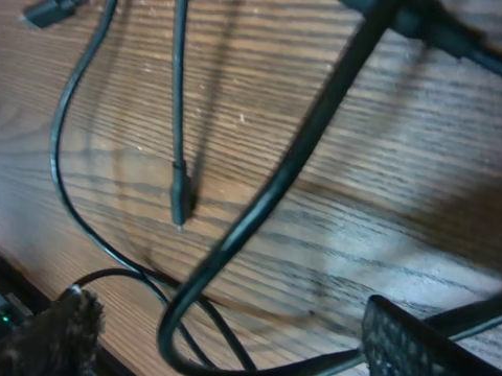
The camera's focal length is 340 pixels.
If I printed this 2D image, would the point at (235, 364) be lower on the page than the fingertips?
Yes.
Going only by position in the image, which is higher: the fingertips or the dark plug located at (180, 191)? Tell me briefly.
In the image, the dark plug located at (180, 191) appears higher than the fingertips.
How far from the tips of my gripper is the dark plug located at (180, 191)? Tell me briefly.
Straight-line range from the fingertips to the dark plug located at (180, 191): 7.8 cm.
